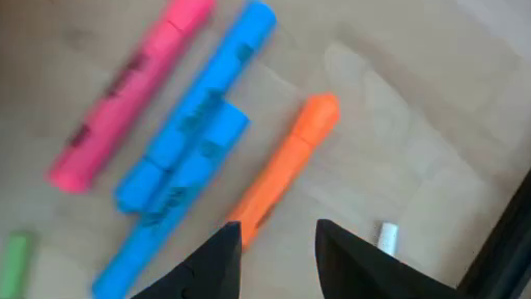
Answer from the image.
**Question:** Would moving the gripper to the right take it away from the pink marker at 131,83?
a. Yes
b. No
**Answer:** a. Yes

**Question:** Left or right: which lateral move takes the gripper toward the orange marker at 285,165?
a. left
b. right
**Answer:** b. right

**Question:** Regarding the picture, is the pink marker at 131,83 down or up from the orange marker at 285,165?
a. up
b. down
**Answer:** a. up

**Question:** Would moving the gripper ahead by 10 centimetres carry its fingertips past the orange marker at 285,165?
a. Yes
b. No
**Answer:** a. Yes

